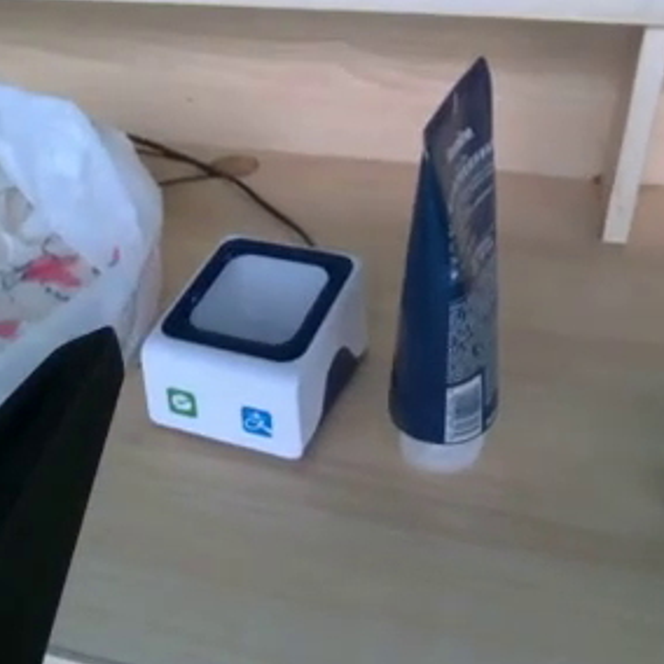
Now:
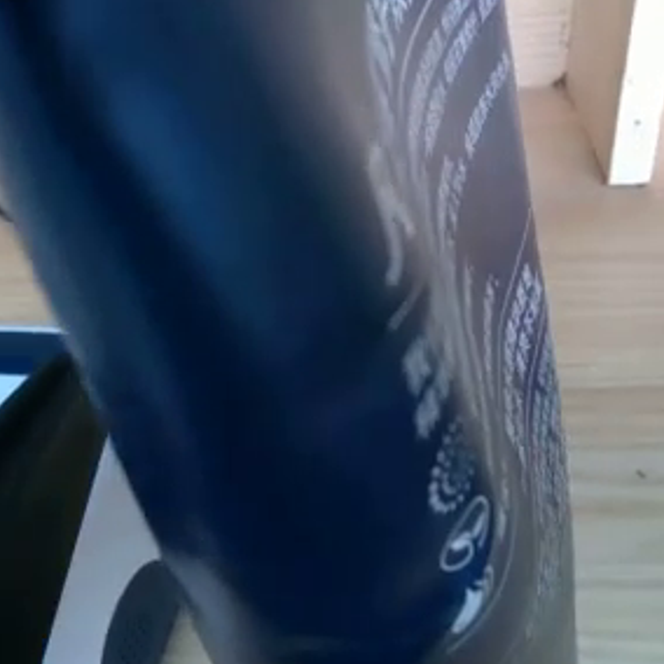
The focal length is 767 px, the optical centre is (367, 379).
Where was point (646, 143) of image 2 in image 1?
[624, 220]
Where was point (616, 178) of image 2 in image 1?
[606, 238]
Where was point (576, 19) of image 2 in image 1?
[608, 144]
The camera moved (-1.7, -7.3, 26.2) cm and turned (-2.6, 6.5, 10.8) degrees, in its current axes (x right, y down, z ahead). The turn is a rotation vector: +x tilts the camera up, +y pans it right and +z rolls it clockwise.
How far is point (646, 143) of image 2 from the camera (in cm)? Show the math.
Match in image 1: (624, 220)
Lens distortion: small
Without the rotation = (624, 220) rotated by (2.6, -6.5, -10.8) degrees = (497, 152)
Shift in x = 497 - 646 = -149 px
Pixels from centre = 497 - 367 = 130 px
Depth = (focal length * move right - pixels from centre * move ahead) / shift = (767 * (-1.7) - 130 * 26.2) / (-149) = (-1303.9 - 3406) / (-149) = -4709.9 / (-149) = 31.6 cm
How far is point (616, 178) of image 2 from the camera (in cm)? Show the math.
Match in image 1: (606, 238)
Lens distortion: small
Without the rotation = (606, 238) rotated by (2.6, -6.5, -10.8) degrees = (483, 172)
Shift in x = 483 - 616 = -133 px
Pixels from centre = 483 - 367 = 116 px
Depth = (focal length * move right - pixels from centre * move ahead) / shift = (767 * (-1.7) - 116 * 26.2) / (-133) = (-1303.9 - 3039.2) / (-133) = -4343.1 / (-133) = 32.7 cm
